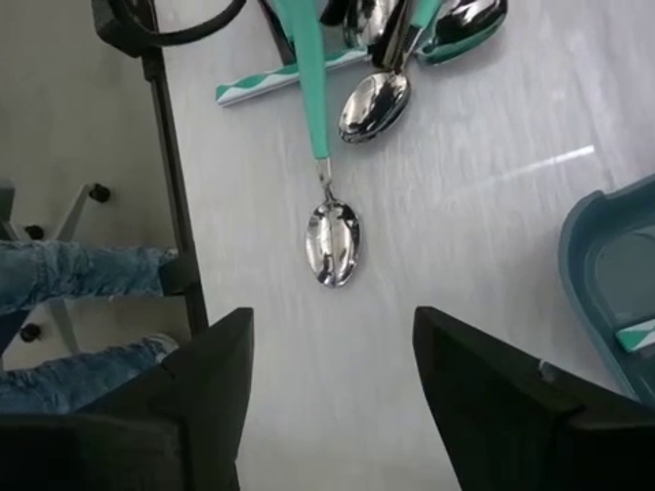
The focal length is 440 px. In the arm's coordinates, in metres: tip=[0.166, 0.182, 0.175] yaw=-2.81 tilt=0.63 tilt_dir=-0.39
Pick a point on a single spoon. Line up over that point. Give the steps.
Single spoon: at (332, 244)
Where the gripper would land: (451, 290)
Gap right in the image ≈ -0.071 m
Gap up in the image ≈ 0.028 m
Image right, in the arm's axes = (cos(yaw), sin(yaw)) = (cos(-2.81), sin(-2.81)) = (-0.946, -0.326)
Image up, in the arm's axes = (-sin(yaw), cos(yaw)) = (0.326, -0.946)
Move = gap right × image right + gap up × image up = -0.071 × (-0.946, -0.326) + 0.028 × (0.326, -0.946) = (0.076, -0.003) m
Goal = tip + move = (0.166, 0.182) + (0.076, -0.003) = (0.242, 0.179) m
Length of the move = √(0.076² + (-0.003)²) = 0.076 m
Already lined up (within 0.02 m)? 0.076 ≥ 0.02, so no
